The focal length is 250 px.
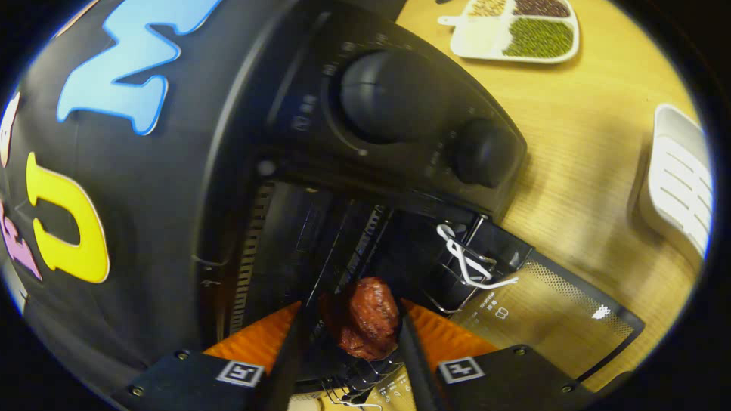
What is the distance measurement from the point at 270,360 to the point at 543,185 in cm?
20.1

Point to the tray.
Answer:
(513, 26)

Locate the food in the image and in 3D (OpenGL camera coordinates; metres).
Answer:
(367, 317), at (0.002, -0.069, -0.117)

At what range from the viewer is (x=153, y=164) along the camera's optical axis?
0.814 feet

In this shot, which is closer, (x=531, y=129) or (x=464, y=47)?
(x=531, y=129)

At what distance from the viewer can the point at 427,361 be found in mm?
76

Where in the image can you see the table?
[580,123]

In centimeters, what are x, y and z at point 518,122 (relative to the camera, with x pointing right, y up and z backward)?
(12.7, 7.6, -15.9)

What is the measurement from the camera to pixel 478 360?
6.6 centimetres

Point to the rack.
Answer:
(682, 180)

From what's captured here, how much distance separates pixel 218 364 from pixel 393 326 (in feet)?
0.29

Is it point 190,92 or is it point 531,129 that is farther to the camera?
point 190,92

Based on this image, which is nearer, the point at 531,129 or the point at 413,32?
the point at 531,129

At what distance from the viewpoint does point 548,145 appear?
0.14m

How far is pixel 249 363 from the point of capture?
67 mm

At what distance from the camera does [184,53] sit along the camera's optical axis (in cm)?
20.0

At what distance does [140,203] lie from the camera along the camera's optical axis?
0.837 feet

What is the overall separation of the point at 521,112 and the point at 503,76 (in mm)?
49

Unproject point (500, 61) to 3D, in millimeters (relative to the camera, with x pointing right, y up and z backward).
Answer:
(136, 158, -168)

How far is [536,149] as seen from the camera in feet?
0.48

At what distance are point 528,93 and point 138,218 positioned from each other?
528 millimetres
